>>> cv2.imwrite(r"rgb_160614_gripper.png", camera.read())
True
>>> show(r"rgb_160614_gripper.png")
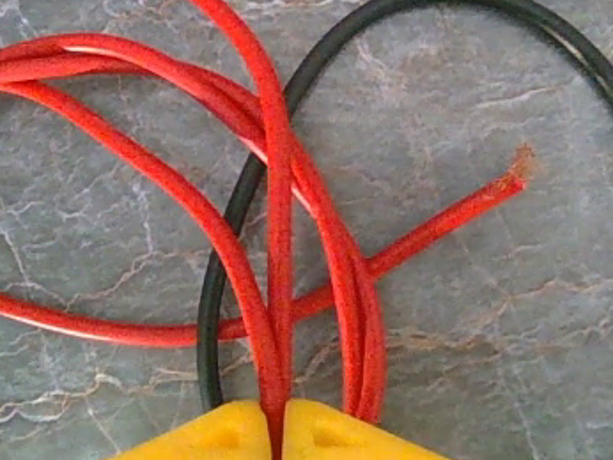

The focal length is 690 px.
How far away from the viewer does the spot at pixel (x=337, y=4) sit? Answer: 0.109 m
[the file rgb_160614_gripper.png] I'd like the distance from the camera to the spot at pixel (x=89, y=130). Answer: 0.111 m
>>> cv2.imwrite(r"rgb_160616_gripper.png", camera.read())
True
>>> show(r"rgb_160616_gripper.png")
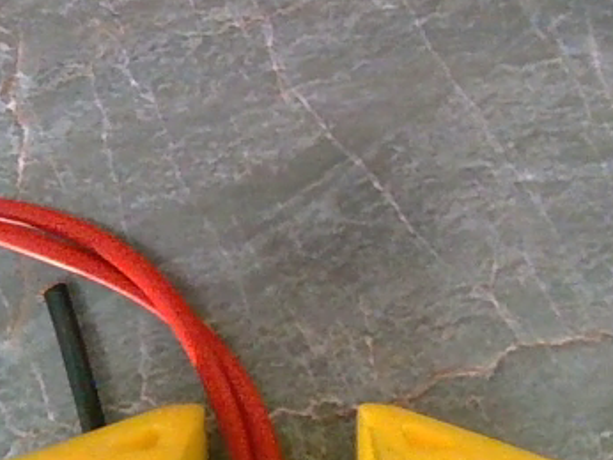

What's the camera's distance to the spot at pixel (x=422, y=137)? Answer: 0.096 m
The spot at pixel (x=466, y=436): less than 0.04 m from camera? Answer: no
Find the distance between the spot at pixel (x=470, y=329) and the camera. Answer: 0.096 m
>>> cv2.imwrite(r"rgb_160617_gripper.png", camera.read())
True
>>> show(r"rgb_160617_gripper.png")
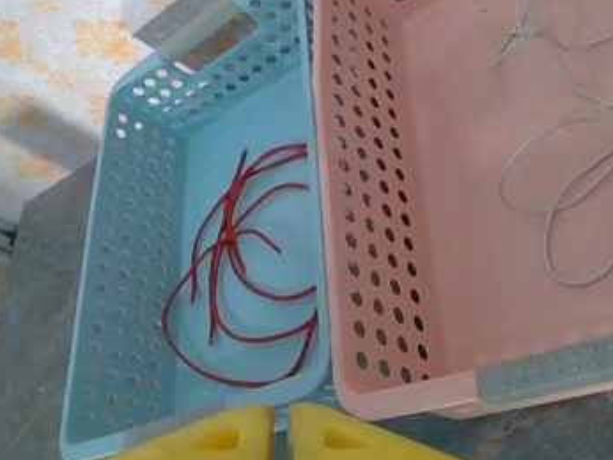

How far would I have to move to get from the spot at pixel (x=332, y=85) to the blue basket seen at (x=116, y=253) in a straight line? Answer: 0.212 m
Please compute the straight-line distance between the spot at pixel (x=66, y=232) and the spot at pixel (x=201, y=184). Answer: 0.216 m
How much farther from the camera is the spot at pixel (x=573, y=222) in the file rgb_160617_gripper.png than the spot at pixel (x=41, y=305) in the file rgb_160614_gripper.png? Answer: 0.219 m
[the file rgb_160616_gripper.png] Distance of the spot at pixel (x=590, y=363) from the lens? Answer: 0.095 m
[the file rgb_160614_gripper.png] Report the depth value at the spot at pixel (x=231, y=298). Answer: 0.112 m
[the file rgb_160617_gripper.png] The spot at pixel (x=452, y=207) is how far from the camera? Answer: 0.386 m
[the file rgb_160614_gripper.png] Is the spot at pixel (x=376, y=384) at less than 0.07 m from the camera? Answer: no
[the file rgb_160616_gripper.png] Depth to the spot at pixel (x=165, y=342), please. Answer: 0.097 m
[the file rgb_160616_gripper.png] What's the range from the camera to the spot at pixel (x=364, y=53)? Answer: 0.096 m
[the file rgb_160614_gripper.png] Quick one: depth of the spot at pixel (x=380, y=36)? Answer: 0.108 m
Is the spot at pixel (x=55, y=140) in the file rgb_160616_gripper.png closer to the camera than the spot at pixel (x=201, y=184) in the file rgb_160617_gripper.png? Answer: yes
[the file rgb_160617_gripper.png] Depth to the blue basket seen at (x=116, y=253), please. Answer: 0.494 m
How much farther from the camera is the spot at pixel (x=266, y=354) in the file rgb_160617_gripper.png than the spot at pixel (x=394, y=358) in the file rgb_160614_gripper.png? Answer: 0.334 m
